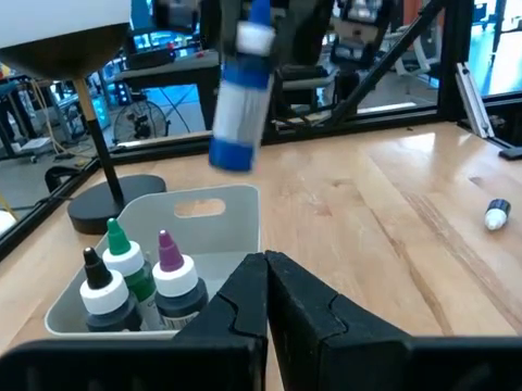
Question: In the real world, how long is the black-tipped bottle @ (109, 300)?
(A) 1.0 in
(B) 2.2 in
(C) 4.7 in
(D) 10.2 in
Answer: (B)

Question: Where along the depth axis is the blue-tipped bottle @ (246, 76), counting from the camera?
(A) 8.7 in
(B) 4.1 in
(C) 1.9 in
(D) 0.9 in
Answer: (A)

